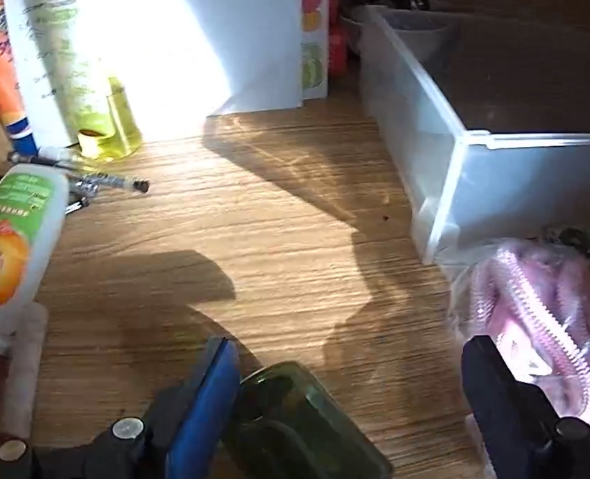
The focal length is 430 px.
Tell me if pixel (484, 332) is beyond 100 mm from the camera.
yes
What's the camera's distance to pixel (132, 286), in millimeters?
Somewhere near 208 mm.
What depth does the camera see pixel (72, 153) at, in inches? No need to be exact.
It's about 11 in away.
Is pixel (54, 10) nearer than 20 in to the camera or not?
yes
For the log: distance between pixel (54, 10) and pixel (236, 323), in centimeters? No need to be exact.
It's about 21 cm.
